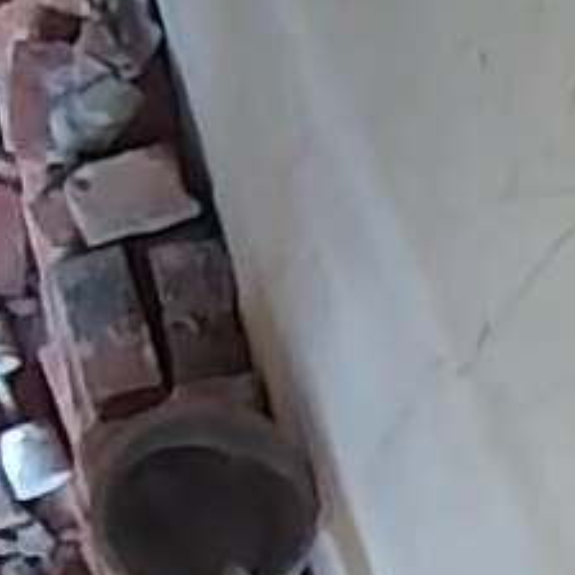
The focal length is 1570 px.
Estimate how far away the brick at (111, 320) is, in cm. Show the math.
Edge pixels: (78, 254), (128, 396)
Physical size ≈ 19.1 cm
Size in pixels = √((128 − 78)² + (396 − 254)²) = 151 px
Distance from the camera = focal length × physical size ÷ size in pixels = 1570 × 19.1 ÷ 151 = 198.6 cm
